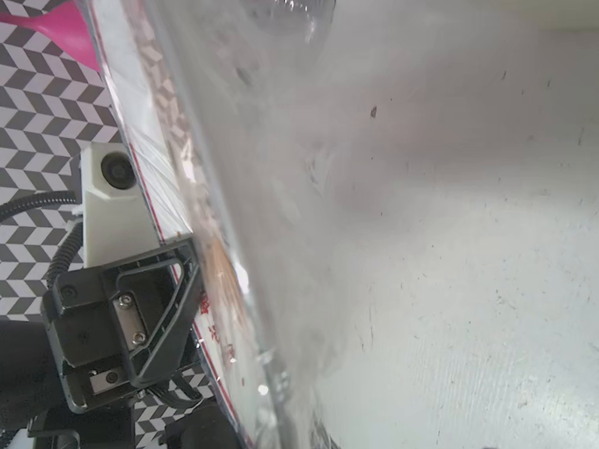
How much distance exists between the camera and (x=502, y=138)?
0.793ft

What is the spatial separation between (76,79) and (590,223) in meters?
0.605

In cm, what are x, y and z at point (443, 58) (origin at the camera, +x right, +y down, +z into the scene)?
(10.4, -11.1, 28.5)

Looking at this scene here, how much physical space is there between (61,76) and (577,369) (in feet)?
2.079

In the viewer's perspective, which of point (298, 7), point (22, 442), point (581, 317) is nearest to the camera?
point (581, 317)

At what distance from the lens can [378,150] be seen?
342 mm

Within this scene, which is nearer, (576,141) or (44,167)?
(576,141)

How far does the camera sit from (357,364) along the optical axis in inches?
14.07

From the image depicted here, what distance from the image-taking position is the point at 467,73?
266mm

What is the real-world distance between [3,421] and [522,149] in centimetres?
33.8

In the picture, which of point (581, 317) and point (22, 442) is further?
point (22, 442)

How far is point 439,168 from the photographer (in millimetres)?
283

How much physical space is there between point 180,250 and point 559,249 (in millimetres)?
196

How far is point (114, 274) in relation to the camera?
0.708 ft

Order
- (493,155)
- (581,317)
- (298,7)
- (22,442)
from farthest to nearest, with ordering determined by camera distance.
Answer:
(298,7), (22,442), (493,155), (581,317)

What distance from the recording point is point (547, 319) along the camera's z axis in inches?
8.41

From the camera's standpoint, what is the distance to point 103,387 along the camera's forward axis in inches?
8.07

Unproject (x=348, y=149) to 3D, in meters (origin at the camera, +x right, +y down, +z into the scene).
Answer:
(0.048, -0.068, 0.383)

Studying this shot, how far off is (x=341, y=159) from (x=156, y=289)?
9.24 inches

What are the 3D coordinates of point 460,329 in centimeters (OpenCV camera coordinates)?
(10.9, 6.7, 26.2)

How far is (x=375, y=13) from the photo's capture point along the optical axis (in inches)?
14.01

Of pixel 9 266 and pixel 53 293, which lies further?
pixel 9 266

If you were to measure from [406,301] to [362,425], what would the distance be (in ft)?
0.408
